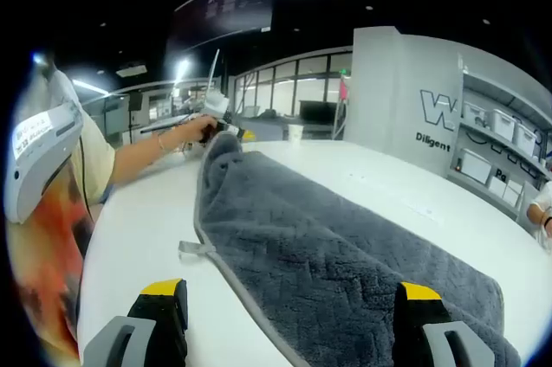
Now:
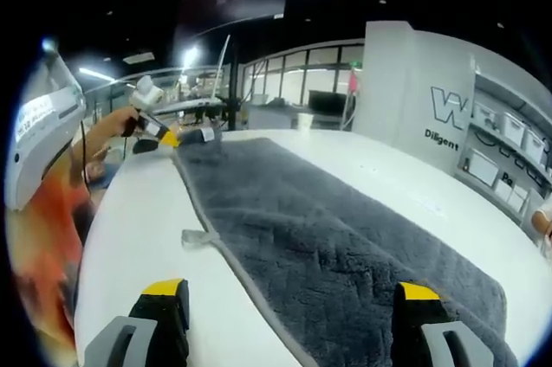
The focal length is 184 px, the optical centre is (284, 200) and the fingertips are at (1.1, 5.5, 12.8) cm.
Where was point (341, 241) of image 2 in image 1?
[330, 250]
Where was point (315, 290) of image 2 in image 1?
[307, 298]
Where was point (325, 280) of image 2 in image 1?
[316, 287]
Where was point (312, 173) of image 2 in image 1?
[302, 184]
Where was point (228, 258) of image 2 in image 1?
[223, 270]
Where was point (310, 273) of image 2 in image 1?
[301, 282]
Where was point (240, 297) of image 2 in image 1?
[236, 306]
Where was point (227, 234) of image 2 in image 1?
[222, 247]
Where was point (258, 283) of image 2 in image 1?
[252, 293]
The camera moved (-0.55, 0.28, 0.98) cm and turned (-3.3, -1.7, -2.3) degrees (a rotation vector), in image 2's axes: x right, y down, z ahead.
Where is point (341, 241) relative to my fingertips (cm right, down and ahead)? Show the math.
In image 1: (330, 250)
Lens distortion: small
Corrected for the turn = (330, 250) rotated by (3.3, 1.7, 2.3) degrees = (333, 241)
Parallax in x = 333 - 341 = -8 px, too small to triangulate
Estimated depth ≈ 19.6 cm
Right of the camera ≈ 6.4 cm
Down from the camera ≈ 4.7 cm
Offset = (right, down, depth) - fingertips = (6.4, 4.7, 19.6) - (1.1, 5.5, 12.8) = (5.3, -0.8, 6.8) cm
Between the fingers? no
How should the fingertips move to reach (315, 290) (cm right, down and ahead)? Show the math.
In image 1: (307, 298)
Lens distortion: too large to triangulate
Estimated depth ≈ 14.0 cm
Right of the camera ≈ 2.6 cm
Down from the camera ≈ 7.6 cm
Offset = (right, down, depth) - fingertips = (2.6, 7.6, 14.0) - (1.1, 5.5, 12.8) = (1.5, 2.1, 1.2) cm
Between the fingers? no
